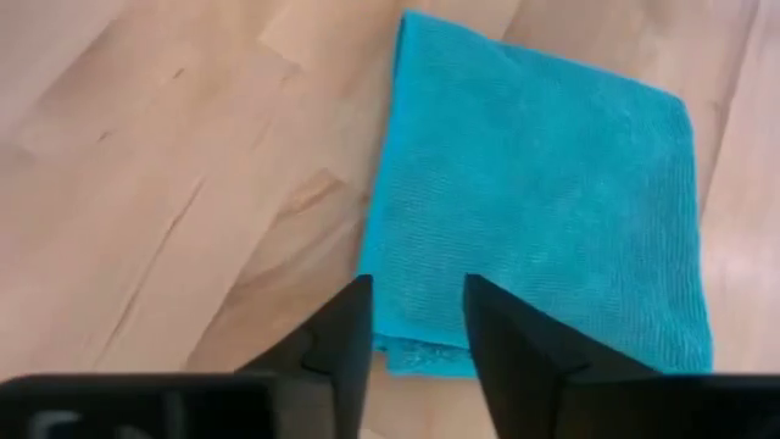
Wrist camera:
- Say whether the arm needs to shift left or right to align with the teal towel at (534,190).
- Right
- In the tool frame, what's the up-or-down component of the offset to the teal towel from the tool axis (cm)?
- 0.8cm up
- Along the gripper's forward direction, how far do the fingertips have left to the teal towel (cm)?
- About 6.9cm
